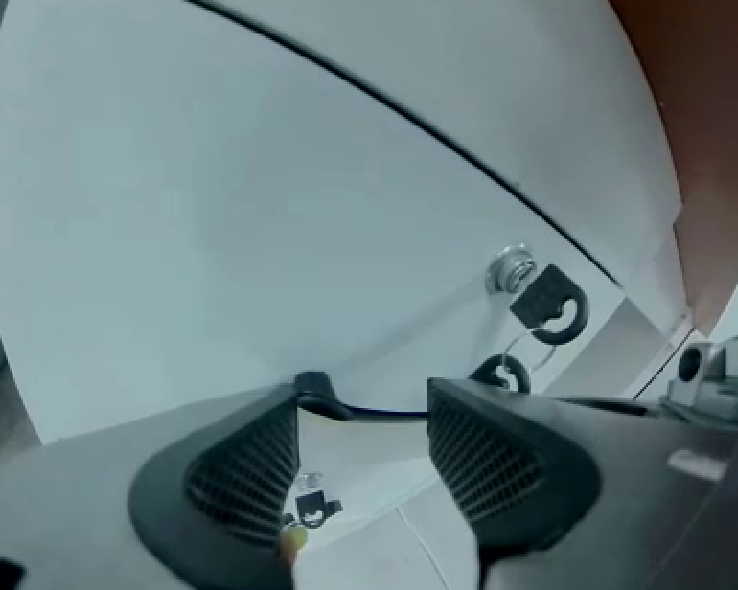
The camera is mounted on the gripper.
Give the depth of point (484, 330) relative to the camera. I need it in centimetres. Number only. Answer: 13.5
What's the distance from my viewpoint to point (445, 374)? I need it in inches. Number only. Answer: 5.8
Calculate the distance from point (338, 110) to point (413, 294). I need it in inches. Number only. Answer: 2.7
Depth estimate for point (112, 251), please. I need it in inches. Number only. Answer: 2.5
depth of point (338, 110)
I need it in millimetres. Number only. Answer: 60
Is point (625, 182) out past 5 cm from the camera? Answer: yes
